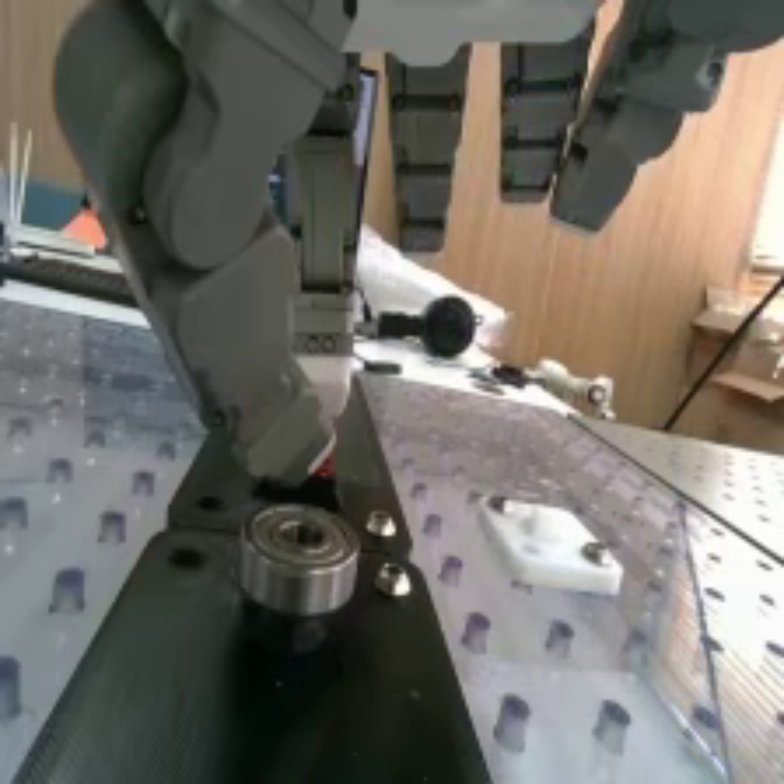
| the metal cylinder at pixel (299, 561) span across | 2.1 centimetres. |
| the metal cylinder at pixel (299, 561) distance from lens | 8.8 centimetres. |
